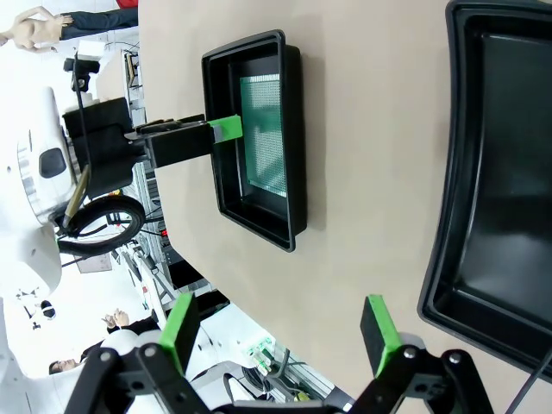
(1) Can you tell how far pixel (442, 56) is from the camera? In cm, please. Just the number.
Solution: 14.9
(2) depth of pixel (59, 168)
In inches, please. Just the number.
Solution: 7.8
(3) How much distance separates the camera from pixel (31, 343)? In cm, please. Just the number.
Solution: 184.2
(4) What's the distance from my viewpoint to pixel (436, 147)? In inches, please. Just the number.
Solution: 6.8
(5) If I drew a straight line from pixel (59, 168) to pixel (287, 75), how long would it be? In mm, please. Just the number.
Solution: 193
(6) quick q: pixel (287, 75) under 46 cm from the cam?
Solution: yes
